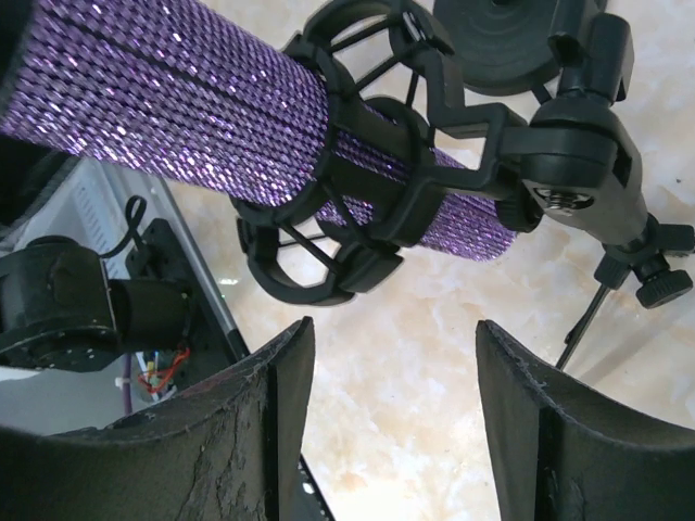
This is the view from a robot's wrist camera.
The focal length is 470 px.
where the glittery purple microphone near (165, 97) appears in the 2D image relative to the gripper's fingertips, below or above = above
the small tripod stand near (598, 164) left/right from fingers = 3.8 centimeters right
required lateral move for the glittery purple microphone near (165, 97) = left
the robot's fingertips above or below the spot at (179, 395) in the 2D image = above
